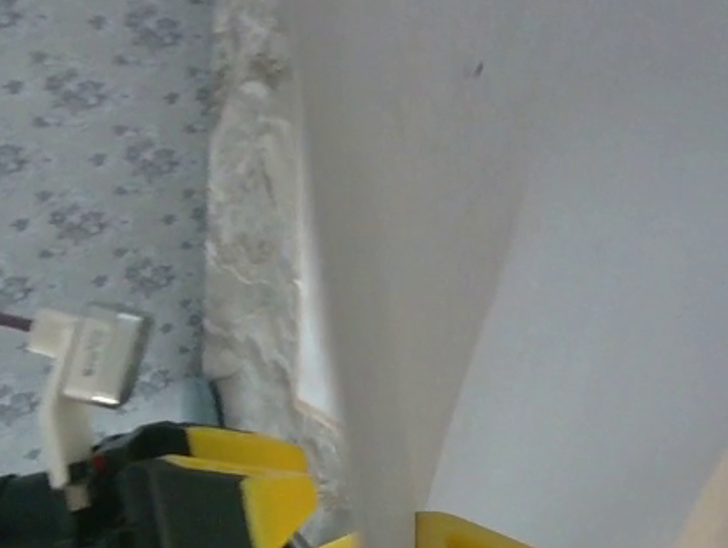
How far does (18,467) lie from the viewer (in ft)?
2.204

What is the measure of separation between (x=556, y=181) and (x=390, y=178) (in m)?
0.112

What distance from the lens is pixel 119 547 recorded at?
0.870 feet

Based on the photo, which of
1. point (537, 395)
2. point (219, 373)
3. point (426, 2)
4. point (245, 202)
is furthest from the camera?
point (219, 373)

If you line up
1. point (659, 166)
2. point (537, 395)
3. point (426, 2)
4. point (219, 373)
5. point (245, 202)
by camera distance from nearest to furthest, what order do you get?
point (659, 166) < point (537, 395) < point (426, 2) < point (245, 202) < point (219, 373)

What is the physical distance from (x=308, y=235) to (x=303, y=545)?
0.801 feet

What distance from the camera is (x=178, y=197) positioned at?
2.221 feet

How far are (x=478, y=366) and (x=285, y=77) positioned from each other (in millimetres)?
260

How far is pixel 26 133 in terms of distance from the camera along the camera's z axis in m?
0.588

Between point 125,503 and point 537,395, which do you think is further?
point 537,395

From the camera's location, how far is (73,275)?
2.124 ft

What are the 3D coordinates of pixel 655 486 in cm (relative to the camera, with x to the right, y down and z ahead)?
(11.6, 8.5, 26.1)

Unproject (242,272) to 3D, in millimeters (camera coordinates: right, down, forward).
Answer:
(-101, -1, 574)

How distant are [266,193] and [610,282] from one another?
314 millimetres

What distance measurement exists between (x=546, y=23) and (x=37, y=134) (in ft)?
1.529

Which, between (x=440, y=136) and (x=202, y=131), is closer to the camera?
(x=440, y=136)

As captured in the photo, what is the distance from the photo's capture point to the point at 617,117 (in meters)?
0.264

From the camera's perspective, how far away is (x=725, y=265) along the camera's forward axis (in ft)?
0.758

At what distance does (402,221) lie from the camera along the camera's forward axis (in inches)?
14.56

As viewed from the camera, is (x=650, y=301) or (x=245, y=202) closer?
(x=650, y=301)

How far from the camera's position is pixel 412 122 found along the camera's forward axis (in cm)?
36.4

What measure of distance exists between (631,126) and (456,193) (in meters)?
0.101

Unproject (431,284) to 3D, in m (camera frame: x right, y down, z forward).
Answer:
(0.036, 0.006, 0.358)
